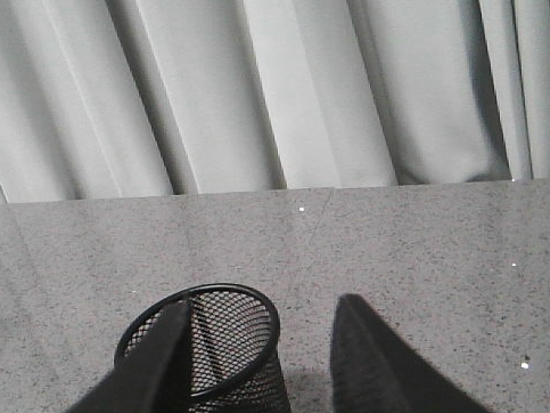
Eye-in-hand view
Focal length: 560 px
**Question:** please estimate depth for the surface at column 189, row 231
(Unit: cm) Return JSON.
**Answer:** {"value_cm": 61.9}

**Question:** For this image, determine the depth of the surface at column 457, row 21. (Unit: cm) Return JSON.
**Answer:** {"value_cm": 55.8}

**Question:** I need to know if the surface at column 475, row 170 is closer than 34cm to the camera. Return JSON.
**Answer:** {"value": false}

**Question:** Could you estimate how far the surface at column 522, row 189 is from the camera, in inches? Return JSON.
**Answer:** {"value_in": 21.9}

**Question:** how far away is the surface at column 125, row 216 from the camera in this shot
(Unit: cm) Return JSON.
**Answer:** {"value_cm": 68.9}

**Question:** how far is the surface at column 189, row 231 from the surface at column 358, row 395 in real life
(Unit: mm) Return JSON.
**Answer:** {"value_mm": 529}

